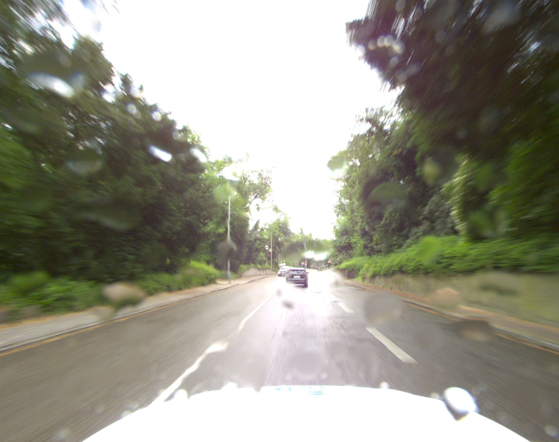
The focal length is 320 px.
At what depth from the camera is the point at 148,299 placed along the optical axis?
53.6 ft

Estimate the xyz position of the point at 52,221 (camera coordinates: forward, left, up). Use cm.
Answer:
(1102, 744, -7)

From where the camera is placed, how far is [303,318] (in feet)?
31.4

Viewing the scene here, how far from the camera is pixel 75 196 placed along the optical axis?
11.4 meters

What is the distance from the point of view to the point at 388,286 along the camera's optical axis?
21.6 m

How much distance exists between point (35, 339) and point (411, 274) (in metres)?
16.4

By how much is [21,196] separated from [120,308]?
16.6 feet

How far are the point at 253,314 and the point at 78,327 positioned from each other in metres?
5.07

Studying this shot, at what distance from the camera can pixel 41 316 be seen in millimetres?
10312

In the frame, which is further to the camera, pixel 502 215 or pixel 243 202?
pixel 243 202

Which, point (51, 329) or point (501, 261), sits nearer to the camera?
point (51, 329)

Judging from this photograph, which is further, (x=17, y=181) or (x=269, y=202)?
(x=269, y=202)

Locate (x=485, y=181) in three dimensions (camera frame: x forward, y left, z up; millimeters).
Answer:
(10779, -7013, 1302)

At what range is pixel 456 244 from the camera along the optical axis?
534 inches

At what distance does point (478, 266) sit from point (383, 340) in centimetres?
624

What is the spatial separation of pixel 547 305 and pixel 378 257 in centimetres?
1722

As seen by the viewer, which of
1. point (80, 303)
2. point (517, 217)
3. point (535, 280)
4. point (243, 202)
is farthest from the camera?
point (243, 202)

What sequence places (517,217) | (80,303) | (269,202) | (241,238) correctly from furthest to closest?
(269,202)
(241,238)
(80,303)
(517,217)

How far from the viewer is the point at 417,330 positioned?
7.54 metres

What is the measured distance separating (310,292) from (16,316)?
1479 centimetres

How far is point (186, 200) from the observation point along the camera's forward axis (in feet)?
72.0

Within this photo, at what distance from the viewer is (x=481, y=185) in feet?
35.8

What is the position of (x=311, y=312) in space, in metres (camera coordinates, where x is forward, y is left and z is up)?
(10.94, -1.16, -3.19)
